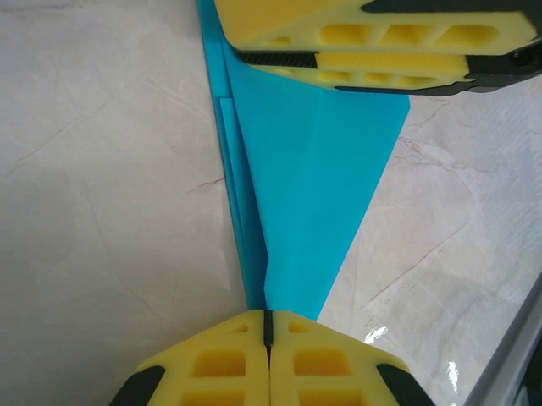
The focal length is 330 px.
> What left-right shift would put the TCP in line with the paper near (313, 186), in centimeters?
right by 1.5
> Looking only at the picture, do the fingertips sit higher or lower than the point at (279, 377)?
higher
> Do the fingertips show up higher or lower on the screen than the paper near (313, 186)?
lower
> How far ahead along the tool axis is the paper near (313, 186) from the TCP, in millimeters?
34
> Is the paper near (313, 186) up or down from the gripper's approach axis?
up
